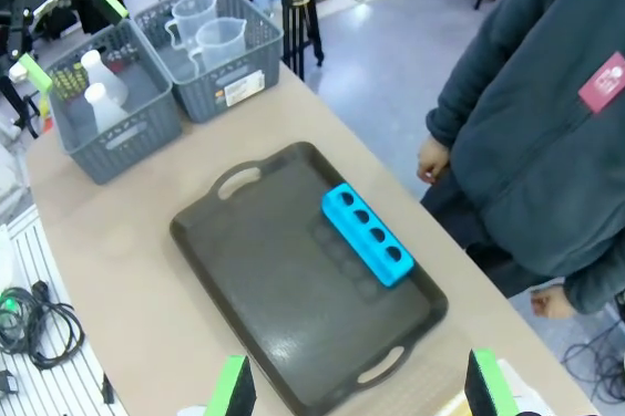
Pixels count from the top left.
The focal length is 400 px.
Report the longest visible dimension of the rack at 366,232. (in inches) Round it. About 7 in.
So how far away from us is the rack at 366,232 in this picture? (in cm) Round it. I'd estimate 60 cm.
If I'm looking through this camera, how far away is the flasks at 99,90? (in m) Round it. 0.56 m.
